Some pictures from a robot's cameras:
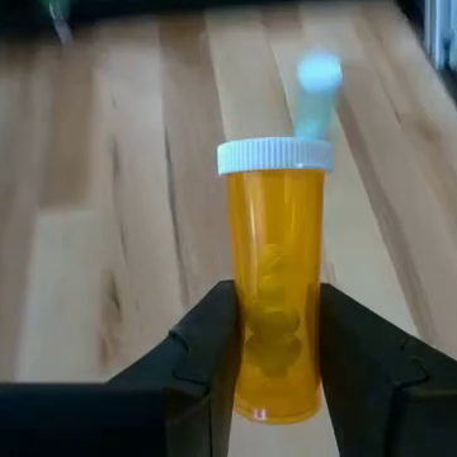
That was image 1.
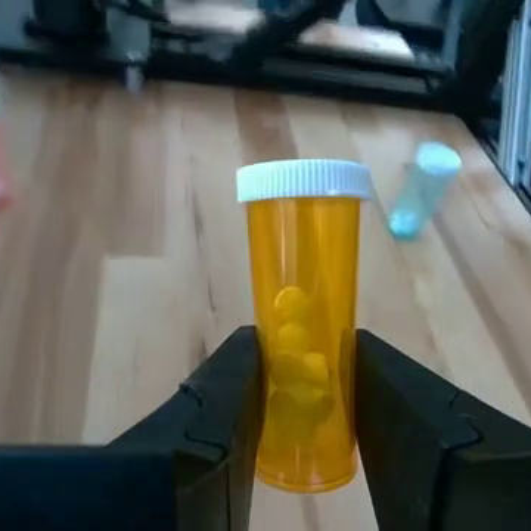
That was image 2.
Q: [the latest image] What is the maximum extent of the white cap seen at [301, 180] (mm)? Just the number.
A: 26
